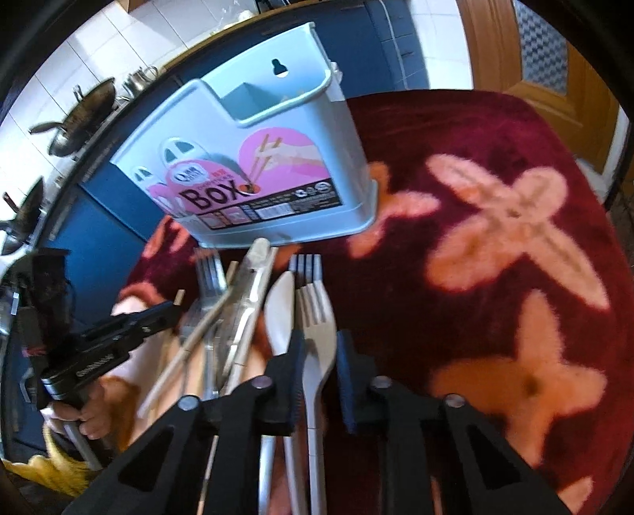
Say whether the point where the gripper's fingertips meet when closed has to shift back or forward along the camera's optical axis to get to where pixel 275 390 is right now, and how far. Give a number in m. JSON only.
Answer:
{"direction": "back", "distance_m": 0.053}

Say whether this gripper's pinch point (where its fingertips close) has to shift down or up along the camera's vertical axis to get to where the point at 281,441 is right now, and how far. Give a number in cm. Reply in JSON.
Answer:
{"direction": "down", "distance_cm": 5.8}

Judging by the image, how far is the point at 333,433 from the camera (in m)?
0.106

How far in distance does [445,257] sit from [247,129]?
0.447ft

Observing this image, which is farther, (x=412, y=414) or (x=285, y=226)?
(x=285, y=226)

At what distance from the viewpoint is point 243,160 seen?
12.7 cm

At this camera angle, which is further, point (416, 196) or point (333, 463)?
point (416, 196)

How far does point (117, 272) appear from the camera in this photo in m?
0.562

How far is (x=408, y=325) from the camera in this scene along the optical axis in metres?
0.123

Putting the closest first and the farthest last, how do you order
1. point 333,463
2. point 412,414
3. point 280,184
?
point 412,414, point 333,463, point 280,184

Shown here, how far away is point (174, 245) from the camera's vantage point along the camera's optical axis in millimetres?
274

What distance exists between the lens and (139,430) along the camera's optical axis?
14.9 centimetres

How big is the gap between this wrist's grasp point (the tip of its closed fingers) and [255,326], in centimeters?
5.0

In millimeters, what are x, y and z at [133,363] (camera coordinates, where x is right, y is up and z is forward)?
(-198, -96, 193)

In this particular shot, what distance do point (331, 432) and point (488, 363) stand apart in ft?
0.285

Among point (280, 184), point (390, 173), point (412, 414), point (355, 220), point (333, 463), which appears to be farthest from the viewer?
point (390, 173)

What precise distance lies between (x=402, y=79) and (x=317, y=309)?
4.421ft

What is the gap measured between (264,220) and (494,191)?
0.182 metres

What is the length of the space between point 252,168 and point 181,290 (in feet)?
0.489

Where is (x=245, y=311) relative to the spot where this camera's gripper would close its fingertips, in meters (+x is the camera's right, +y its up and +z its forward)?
(-0.050, 0.011, 0.030)

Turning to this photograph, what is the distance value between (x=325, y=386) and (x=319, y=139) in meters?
0.131

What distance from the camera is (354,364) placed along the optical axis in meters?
0.088

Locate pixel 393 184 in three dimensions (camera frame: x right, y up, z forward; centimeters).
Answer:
(6.2, 7.5, 18.4)

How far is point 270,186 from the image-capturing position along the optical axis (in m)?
0.145

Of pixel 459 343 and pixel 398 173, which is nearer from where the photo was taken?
pixel 459 343

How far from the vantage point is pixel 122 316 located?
0.597ft

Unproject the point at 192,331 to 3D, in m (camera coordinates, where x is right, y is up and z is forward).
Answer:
(-0.097, -0.044, 0.167)
